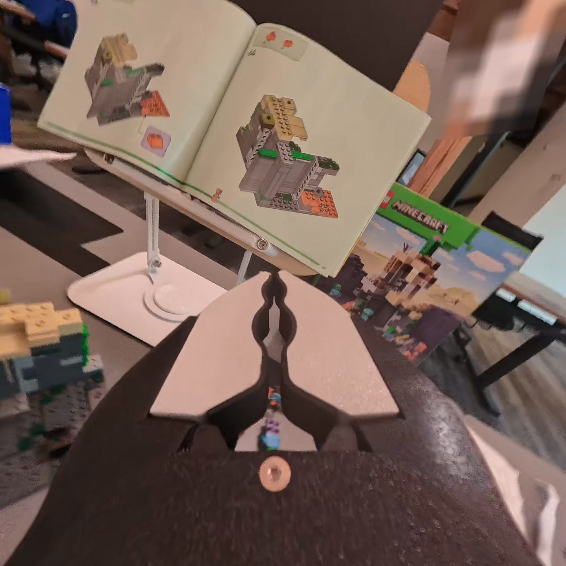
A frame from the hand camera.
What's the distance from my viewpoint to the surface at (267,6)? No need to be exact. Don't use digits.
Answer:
ten inches
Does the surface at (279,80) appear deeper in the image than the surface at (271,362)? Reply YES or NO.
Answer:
NO
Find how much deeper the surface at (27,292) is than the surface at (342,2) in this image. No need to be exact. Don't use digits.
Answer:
two inches
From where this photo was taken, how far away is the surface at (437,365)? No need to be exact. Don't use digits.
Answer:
seventy-seven inches
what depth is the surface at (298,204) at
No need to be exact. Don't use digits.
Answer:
ten inches
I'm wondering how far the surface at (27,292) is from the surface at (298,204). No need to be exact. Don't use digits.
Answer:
thirteen inches
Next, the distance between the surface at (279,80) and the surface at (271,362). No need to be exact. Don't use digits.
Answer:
thirteen inches
